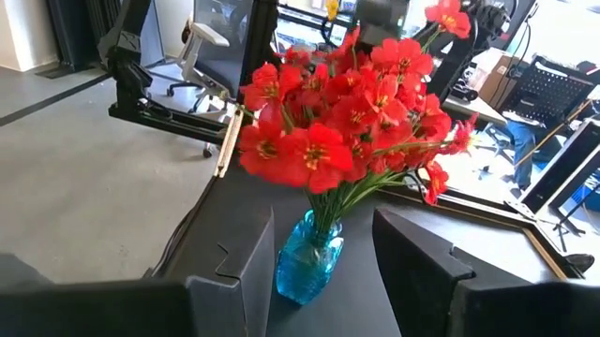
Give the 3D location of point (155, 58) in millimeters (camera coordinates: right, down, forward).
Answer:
(-1518, -1116, 3053)

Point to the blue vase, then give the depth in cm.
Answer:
(305, 262), 35.0 cm

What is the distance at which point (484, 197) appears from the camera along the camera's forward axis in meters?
0.770

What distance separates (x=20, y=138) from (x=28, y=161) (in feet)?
0.832

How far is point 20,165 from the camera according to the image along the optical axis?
5.224 feet

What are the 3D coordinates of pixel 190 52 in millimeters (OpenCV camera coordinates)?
(-727, -737, 1920)

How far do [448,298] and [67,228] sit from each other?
1.708 metres

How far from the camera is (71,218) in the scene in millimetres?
1399

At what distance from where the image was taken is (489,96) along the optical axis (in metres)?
2.208

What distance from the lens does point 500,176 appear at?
3.186 meters

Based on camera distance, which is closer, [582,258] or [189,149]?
[582,258]

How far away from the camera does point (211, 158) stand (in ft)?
6.799

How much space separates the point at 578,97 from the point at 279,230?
2.506 m

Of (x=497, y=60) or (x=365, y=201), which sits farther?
(x=497, y=60)

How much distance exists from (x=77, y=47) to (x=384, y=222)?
3.430m

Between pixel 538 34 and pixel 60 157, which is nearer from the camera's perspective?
pixel 60 157

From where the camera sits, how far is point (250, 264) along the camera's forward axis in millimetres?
66

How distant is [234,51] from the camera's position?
197.5cm

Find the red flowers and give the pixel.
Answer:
(352,107)
